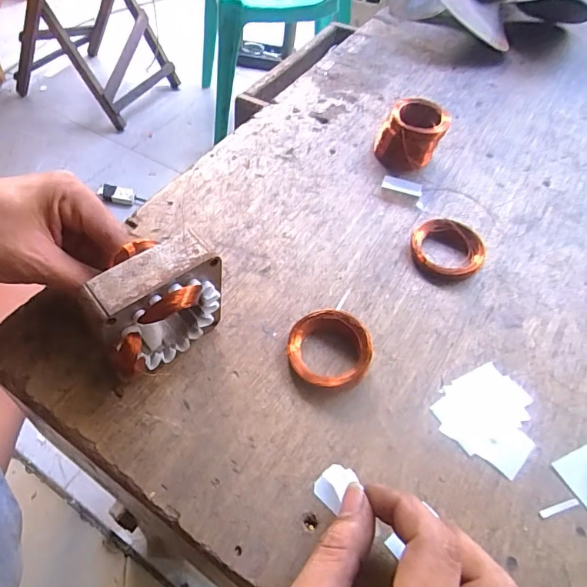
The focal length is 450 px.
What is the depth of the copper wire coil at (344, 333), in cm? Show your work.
Endpoints: (286, 349), (373, 349)
Physical size ~ 5.5 cm
Size in pixels = 373 - 286 = 87 px
Distance from the camera = focal length * physical size / size in pixels = 450 * 5.5 / 87 = 28.4 cm
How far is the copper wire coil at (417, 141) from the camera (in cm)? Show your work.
Endpoints: (430, 101), (388, 171)
Physical size ~ 7.2 cm
Size in pixels = sqrt((430 - 388)**2 + (171 - 101)**2) = 82 px
Distance from the camera = focal length * physical size / size in pixels = 450 * 7.2 / 82 = 39.5 cm
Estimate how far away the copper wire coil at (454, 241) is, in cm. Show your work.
Endpoints: (410, 249), (486, 249)
Physical size ~ 5.6 cm
Size in pixels = 486 - 410 = 76 px
Distance from the camera = focal length * physical size / size in pixels = 450 * 5.6 / 76 = 33.2 cm
